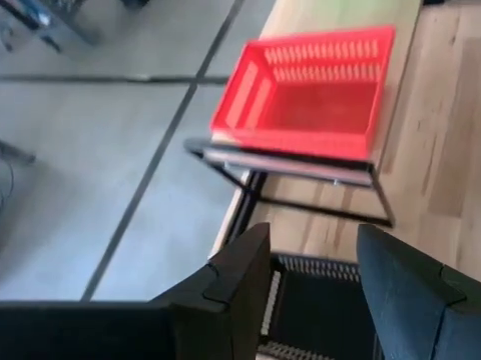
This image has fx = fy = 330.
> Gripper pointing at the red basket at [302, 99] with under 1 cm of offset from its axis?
No
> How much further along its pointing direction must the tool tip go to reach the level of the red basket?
Roughly 26.7 cm
